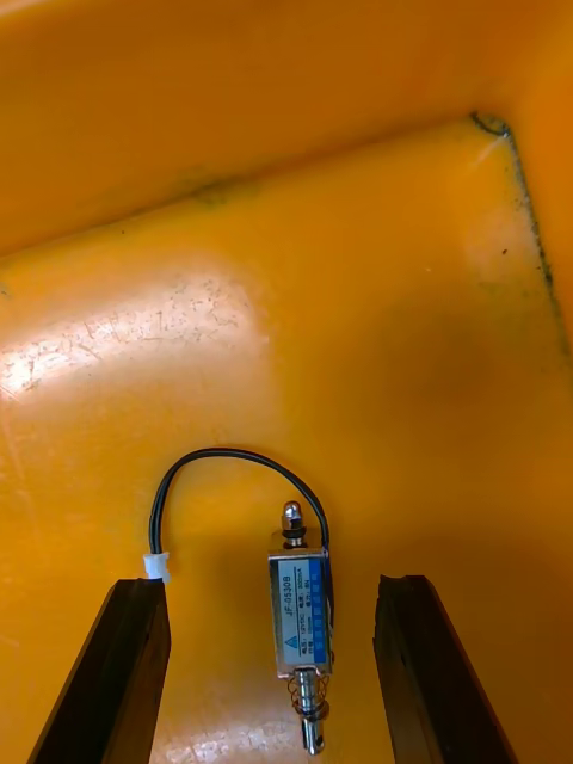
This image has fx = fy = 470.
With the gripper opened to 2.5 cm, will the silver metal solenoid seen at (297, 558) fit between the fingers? yes
